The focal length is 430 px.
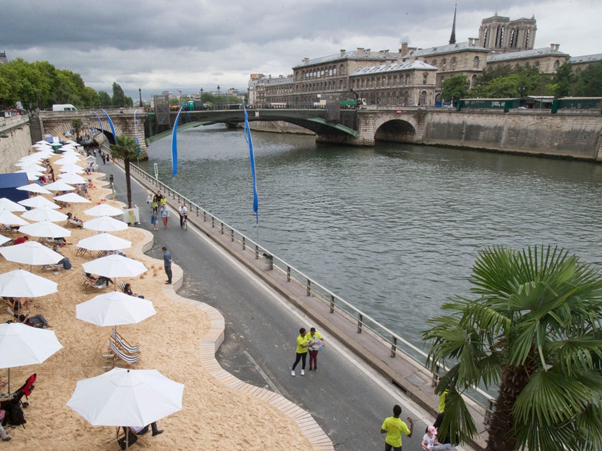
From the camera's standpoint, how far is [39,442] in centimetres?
818

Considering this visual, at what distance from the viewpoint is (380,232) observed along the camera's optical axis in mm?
29179

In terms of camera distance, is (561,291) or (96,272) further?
(96,272)

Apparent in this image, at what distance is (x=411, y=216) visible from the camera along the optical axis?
33557mm

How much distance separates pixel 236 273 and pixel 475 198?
2900 cm

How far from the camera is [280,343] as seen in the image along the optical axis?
41.5 feet

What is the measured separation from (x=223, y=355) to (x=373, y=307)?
818cm

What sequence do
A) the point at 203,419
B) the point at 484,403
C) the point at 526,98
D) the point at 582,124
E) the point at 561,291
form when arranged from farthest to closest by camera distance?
the point at 526,98 > the point at 582,124 > the point at 484,403 > the point at 203,419 > the point at 561,291

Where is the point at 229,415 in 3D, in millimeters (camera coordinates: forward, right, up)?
(9379, -1561, -4156)

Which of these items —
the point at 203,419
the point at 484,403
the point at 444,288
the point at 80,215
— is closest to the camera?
the point at 203,419

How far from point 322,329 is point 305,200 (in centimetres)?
2624

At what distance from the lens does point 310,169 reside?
58762 mm

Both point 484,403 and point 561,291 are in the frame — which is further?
point 484,403

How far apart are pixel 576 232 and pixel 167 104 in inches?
2215

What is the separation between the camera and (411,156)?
72058 millimetres

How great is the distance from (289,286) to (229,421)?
24.2 ft

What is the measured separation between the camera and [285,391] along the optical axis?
415 inches

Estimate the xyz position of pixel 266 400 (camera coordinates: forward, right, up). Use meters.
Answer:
(10.01, -0.81, -4.06)

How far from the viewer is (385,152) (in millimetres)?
78483

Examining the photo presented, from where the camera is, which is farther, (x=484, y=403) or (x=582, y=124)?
(x=582, y=124)

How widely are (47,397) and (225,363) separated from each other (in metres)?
4.21

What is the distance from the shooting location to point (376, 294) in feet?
63.8

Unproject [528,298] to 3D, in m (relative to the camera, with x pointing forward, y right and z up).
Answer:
(5.27, 2.68, -0.87)
